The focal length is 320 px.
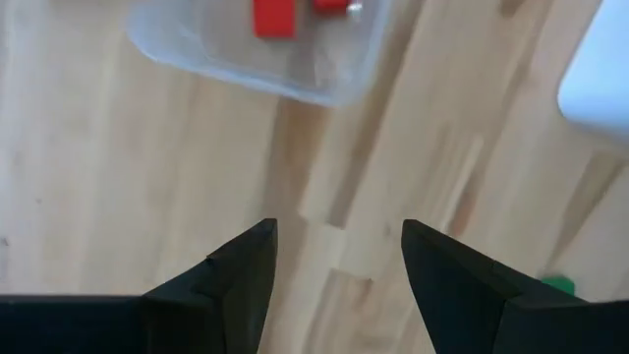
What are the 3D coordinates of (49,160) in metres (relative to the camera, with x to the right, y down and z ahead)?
(-0.233, -0.017, 0.274)

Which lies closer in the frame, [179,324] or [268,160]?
[179,324]

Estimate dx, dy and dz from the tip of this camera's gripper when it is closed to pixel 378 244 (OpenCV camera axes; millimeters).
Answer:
(47, 41, 186)

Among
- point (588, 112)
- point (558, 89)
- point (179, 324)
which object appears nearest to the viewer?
point (179, 324)

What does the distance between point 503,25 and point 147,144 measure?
1.022 ft

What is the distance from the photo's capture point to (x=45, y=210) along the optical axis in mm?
284

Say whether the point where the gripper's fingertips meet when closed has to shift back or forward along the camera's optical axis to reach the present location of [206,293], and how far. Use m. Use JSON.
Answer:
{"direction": "back", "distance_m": 0.050}

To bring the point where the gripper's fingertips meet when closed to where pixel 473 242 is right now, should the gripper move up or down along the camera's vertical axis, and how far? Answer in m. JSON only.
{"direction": "down", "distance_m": 0.039}

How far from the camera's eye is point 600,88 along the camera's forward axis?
22.2 cm

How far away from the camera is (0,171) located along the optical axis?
275mm

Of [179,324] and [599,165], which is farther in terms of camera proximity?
[599,165]

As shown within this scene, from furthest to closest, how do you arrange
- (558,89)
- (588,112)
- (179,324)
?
(558,89)
(588,112)
(179,324)

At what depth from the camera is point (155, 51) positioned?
0.840 feet

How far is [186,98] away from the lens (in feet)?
0.87

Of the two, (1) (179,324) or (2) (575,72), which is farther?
(2) (575,72)

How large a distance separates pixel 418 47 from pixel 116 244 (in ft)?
1.04

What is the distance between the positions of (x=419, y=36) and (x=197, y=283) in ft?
0.85

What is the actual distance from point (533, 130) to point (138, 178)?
0.35 metres

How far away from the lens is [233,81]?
26.2 cm

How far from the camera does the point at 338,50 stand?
10.13 inches

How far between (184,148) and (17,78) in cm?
14.4

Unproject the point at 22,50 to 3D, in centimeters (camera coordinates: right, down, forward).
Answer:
(-23.8, -10.4, 25.4)

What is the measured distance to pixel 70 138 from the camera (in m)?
0.27

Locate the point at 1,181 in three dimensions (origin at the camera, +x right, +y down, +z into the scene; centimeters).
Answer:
(-27.7, 0.1, 27.7)

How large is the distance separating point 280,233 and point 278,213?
0.02 metres

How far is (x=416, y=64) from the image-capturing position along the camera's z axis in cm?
26.0

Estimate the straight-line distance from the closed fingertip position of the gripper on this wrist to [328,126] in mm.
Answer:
174
